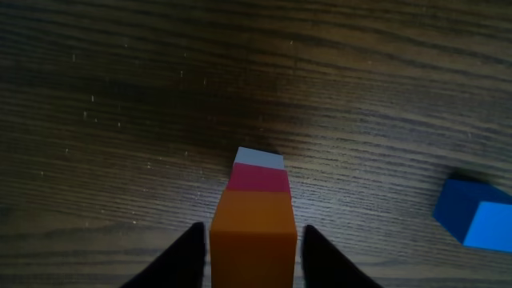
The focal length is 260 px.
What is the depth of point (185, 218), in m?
0.17
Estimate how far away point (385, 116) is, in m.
0.14
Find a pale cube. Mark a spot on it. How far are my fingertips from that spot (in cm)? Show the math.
Where the fingertips would meet: at (250, 240), depth ≈ 9.6 cm
Pale cube: at (259, 157), depth ≈ 13.9 cm
Ahead = object depth - fingertip depth = 13.9 - 9.6 = 4.3 cm
Right of the fingertips ≈ 0.5 cm
Down from the fingertips ≈ -2.9 cm
Total distance = √(ahead² + right² + down²) = √(4.3² + 0.5² + (-2.9)²) = 5.2 cm
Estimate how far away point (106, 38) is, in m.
0.14
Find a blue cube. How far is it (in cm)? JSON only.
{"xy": [476, 216], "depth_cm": 12.6}
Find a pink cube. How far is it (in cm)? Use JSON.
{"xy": [258, 178], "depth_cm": 11.3}
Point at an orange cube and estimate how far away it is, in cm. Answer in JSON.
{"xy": [252, 232], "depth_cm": 7.6}
